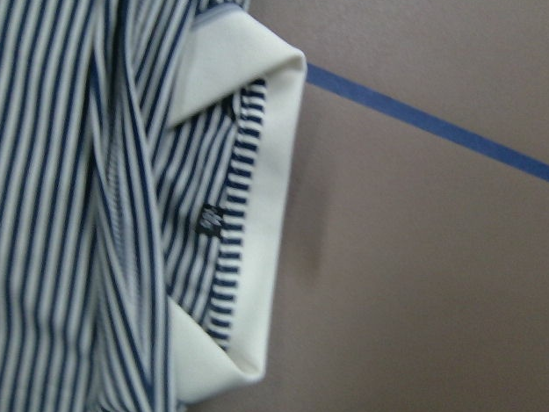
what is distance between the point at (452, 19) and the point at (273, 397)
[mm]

About 234 mm.

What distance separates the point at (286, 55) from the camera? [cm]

That's 19.2 cm.

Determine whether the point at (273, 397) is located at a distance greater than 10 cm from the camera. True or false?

True

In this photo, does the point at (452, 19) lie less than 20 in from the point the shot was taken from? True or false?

True

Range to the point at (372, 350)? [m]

Its depth is about 0.230 m.

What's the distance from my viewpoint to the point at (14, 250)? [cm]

About 17.5 cm from the camera.

